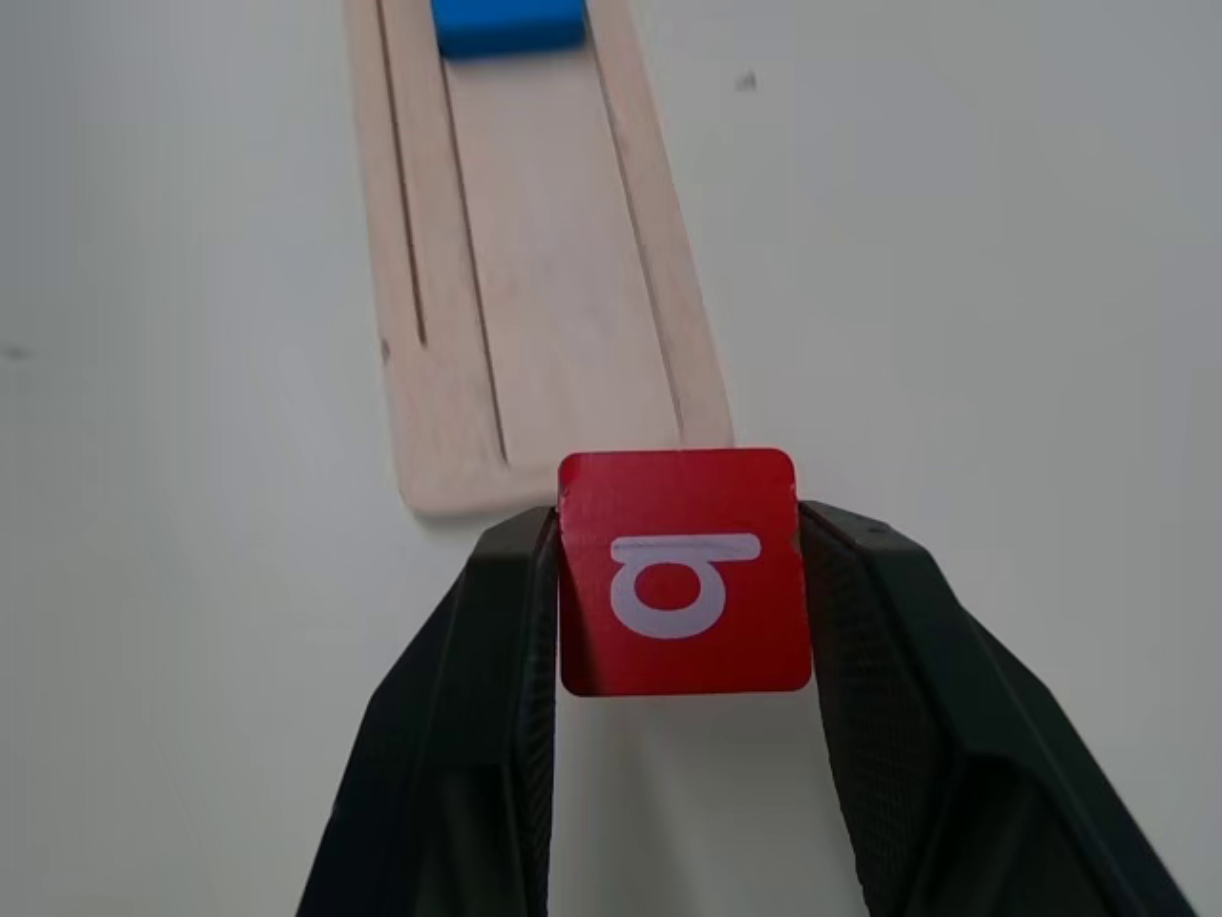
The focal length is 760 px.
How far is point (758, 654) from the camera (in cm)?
8.8
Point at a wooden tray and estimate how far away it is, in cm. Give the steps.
Pixel: (545, 329)
Edges: (372, 260), (680, 222)
Apparent span = sqrt((680 - 372)^2 + (260 - 222)^2) = 310 px
Physical span: about 6.5 cm
Distance from the camera = focal length * physical span / apparent span = 760 * 6.5 / 310 = 15.9 cm
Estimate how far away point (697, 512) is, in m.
0.094
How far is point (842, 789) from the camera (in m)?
0.085
